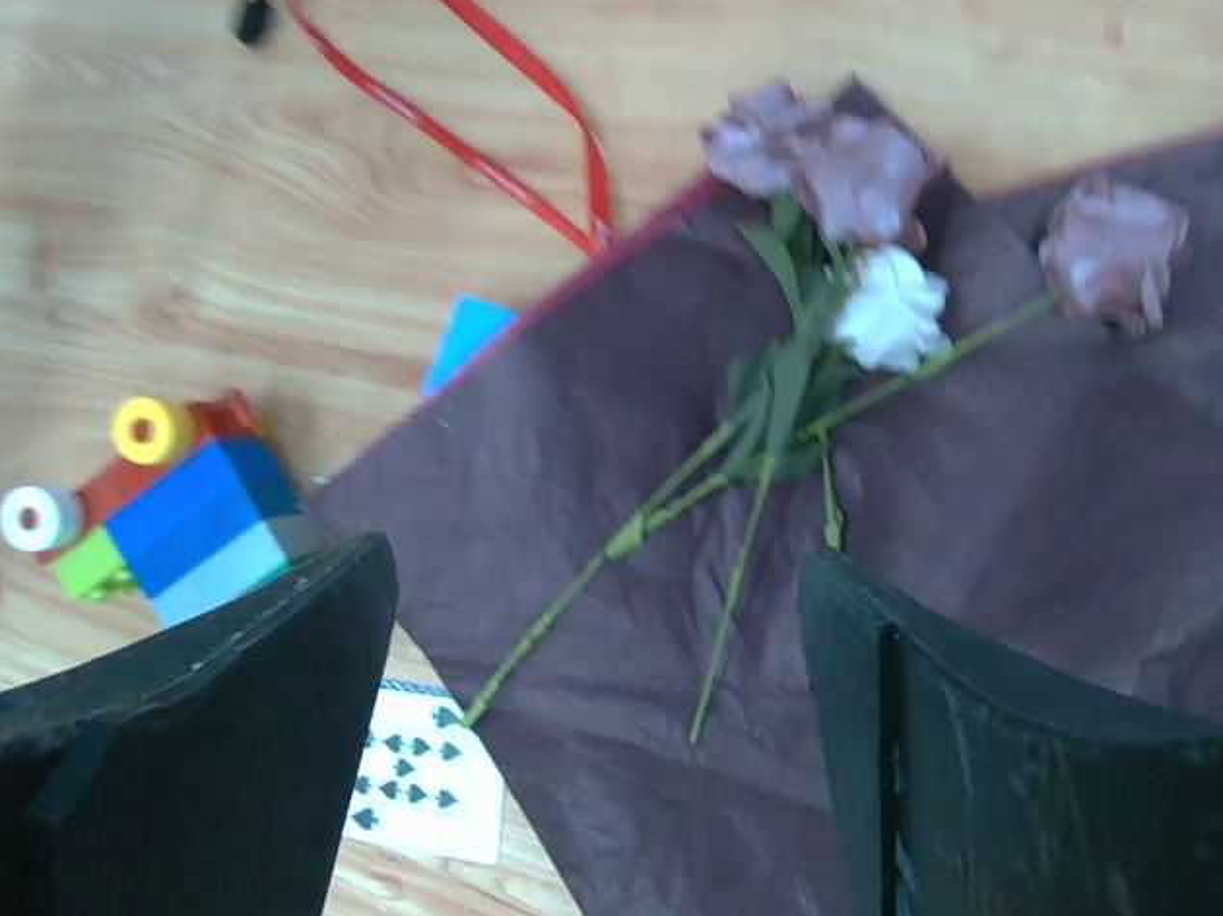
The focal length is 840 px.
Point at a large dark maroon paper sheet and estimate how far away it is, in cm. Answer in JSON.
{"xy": [1152, 501], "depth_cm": 26.4}
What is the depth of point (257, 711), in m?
0.10
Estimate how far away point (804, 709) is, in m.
0.30
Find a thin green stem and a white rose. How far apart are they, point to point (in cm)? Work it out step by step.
Thin green stem: pixel (769, 462), depth ≈ 29.9 cm
White rose: pixel (890, 332), depth ≈ 28.2 cm
Gap across the image ≈ 5.8 cm
Depth gap = 29.9 − 28.2 = 1.7 cm
Straight-line distance = √(gap across the image² + depth gap²) = √(5.8² + 1.7²) = 6.0 cm
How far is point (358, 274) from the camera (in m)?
0.38
